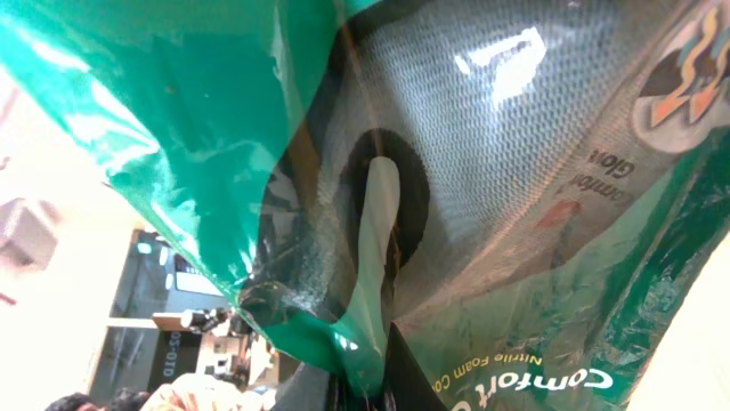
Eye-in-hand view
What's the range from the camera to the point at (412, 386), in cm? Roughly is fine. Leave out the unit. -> 6
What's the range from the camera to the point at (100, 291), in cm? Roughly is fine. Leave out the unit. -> 256
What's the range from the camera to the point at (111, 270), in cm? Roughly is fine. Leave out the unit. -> 264
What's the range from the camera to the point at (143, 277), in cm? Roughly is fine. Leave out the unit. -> 265
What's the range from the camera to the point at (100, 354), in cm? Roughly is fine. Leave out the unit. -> 236
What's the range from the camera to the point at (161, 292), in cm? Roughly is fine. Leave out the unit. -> 264
